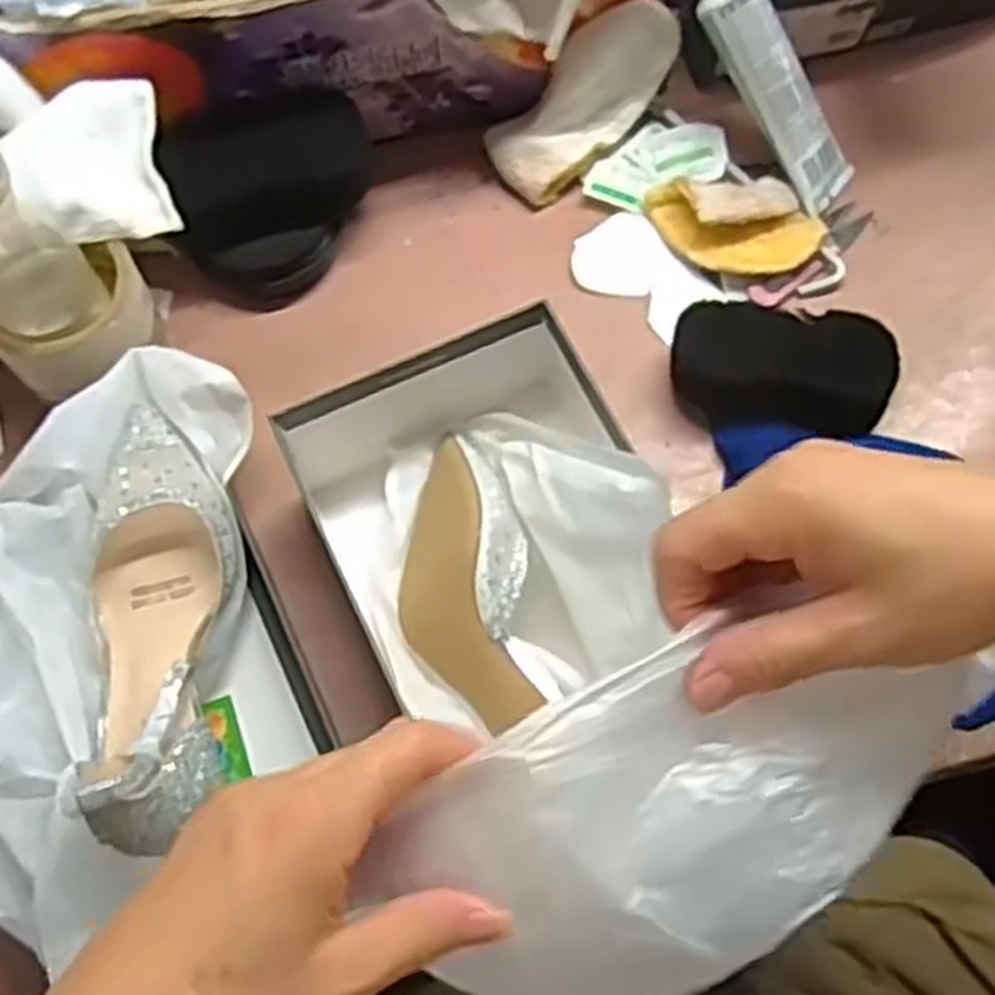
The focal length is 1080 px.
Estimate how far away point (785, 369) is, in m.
0.622
